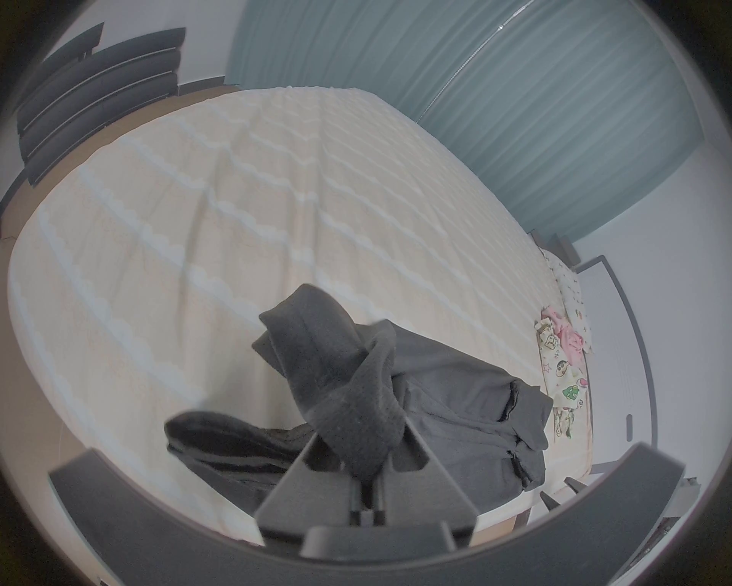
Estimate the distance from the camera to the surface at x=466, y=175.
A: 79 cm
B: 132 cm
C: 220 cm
A

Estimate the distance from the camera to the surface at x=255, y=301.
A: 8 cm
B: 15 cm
B

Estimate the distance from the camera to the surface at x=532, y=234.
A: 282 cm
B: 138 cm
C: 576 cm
B

